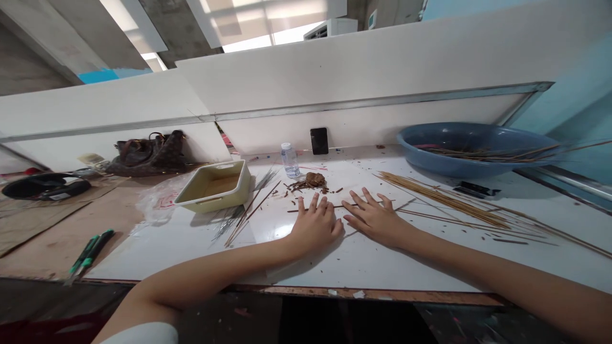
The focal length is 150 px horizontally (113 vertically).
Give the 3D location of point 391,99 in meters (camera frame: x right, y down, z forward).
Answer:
(0.332, -0.360, 0.555)

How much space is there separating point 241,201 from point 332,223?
0.31m

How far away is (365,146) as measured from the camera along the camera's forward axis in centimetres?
76.5

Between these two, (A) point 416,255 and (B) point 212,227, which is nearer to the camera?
(A) point 416,255

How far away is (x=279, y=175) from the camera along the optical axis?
0.63 metres

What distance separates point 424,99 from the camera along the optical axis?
1.781 ft

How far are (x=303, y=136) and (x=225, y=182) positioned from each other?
1.490ft

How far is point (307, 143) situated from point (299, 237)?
24.30 inches

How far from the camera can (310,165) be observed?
66.3 centimetres

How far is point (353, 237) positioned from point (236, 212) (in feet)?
1.15

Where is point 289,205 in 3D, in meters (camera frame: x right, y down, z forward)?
(-0.041, 0.139, 0.463)

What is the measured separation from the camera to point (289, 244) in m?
0.31

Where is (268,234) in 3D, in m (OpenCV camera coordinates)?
(-0.089, 0.216, 0.381)

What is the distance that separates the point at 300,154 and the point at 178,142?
60.9 centimetres

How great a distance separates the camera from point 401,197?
436mm

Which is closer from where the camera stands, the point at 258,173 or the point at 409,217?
the point at 409,217

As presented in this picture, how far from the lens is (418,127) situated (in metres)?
0.62

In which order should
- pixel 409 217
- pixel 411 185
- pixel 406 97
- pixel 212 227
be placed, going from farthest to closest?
pixel 406 97
pixel 411 185
pixel 212 227
pixel 409 217

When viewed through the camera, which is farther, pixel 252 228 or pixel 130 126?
pixel 130 126

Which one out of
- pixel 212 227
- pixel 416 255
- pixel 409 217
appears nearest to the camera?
pixel 416 255

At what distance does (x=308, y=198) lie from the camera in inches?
18.89

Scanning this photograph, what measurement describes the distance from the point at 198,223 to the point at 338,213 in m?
0.43

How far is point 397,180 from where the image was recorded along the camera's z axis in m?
0.52
